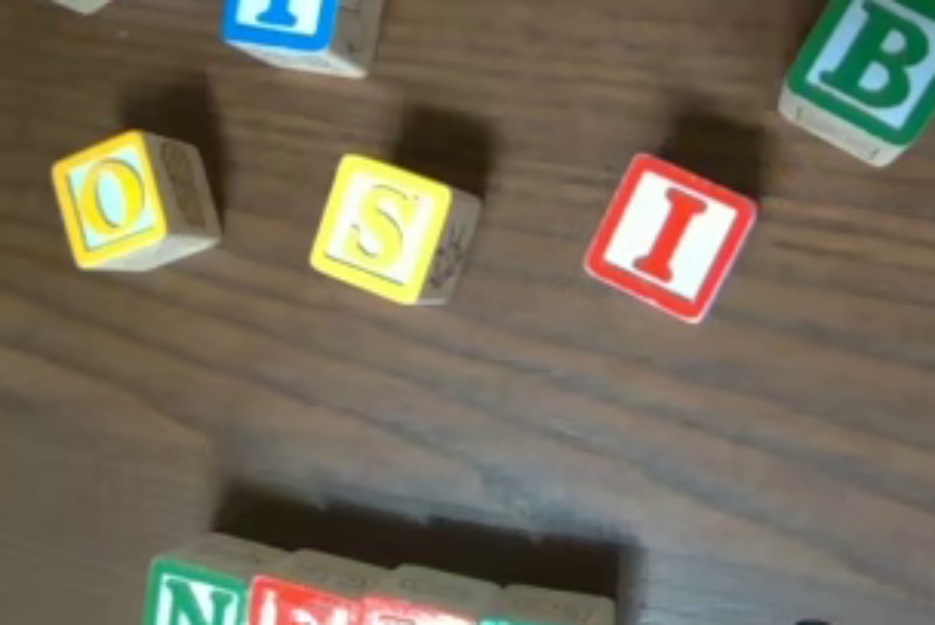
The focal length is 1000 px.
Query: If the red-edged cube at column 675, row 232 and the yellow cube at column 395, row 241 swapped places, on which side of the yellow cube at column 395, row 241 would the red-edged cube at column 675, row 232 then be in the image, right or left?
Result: left
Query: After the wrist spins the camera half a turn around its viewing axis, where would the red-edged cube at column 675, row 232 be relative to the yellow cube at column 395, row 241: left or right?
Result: left
